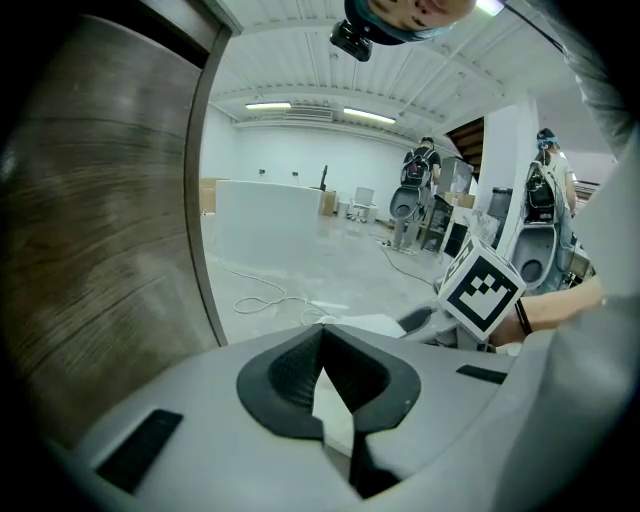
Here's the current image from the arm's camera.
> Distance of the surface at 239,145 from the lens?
408.9 centimeters.
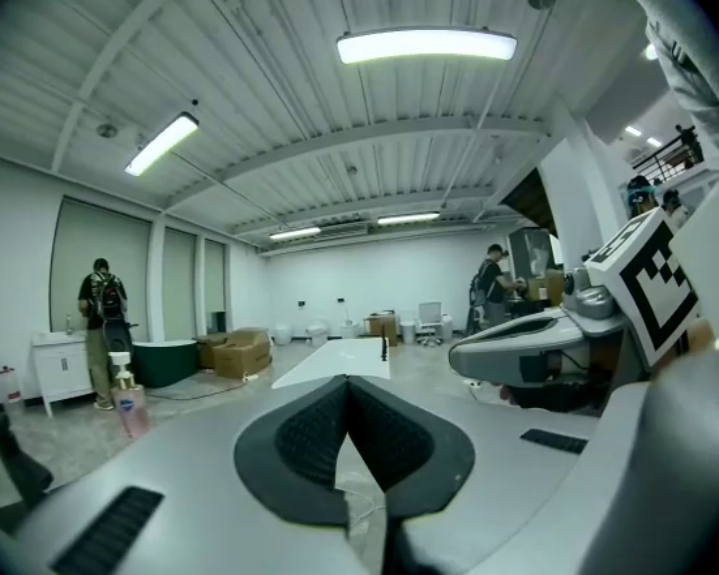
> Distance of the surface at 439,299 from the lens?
470.4 centimeters.
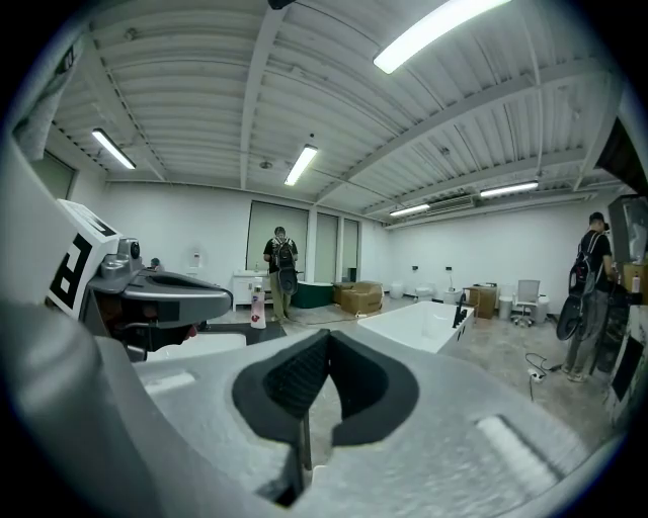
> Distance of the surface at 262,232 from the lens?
370.1 centimeters.
